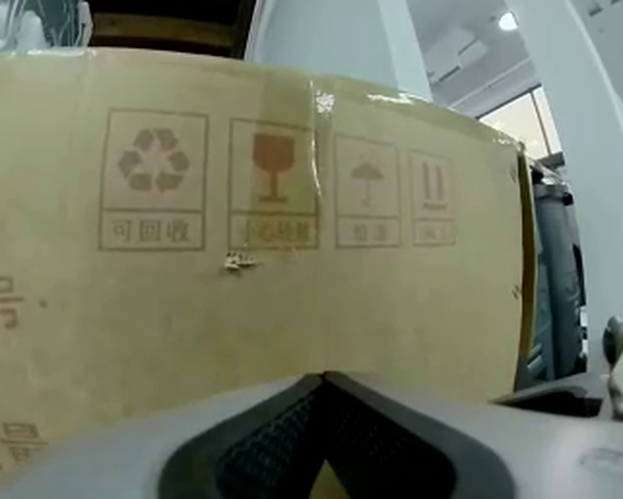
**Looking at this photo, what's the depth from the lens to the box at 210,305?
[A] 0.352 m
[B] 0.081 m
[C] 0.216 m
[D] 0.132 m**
[D]

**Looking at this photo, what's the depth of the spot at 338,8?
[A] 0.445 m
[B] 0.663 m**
[B]

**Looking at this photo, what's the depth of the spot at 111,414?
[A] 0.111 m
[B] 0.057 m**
[A]

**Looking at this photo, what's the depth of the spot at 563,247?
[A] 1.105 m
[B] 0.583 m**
[A]

